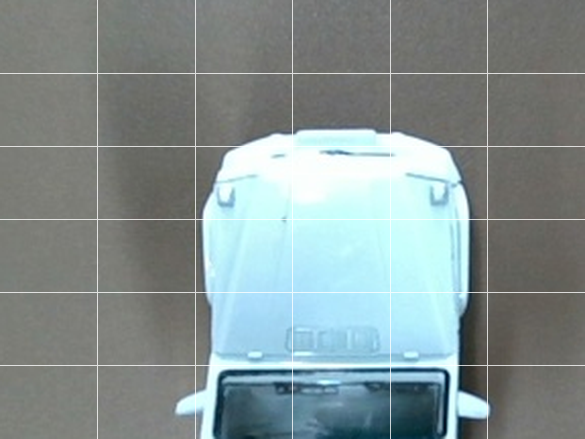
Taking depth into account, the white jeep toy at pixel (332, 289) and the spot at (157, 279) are 2 in apart.
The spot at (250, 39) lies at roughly 7 in from the camera.
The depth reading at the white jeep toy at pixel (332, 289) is 6 in.
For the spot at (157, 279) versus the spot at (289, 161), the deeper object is the spot at (157, 279).
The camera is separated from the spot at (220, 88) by 7 in.
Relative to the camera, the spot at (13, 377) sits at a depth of 7 in.
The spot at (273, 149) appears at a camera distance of 6 in.
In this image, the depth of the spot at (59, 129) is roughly 7 in.
